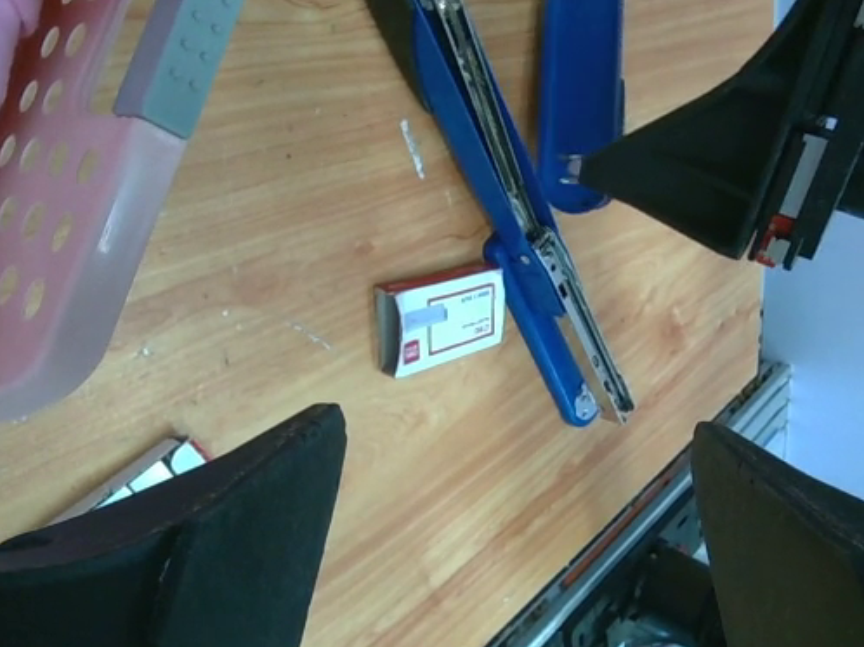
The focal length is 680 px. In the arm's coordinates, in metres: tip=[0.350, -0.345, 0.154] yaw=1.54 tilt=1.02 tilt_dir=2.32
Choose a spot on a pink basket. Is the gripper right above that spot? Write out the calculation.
Pink basket: pixel (61, 196)
Going straight down, the gripper lands at: (215, 327)
Offset right in the picture ≈ -0.061 m
Offset up in the picture ≈ 0.048 m
Picture right, in the arm's axes = (cos(yaw), sin(yaw)) = (cos(1.54), sin(1.54)) = (0.031, 1.000)
Picture up, in the arm's axes = (-sin(yaw), cos(yaw)) = (-1.000, 0.031)
Move = offset right * picture right + offset up * picture up = -0.061 * (0.031, 1.000) + 0.048 * (-1.000, 0.031) = (-0.050, -0.060) m
Target = tip + move = (0.350, -0.345) + (-0.050, -0.060) = (0.300, -0.405) m
Distance to move = sqrt((-0.050)^2 + (-0.060)^2) = 0.078 m
Lined up (within 0.02 m)? 0.078 >= 0.02, so no
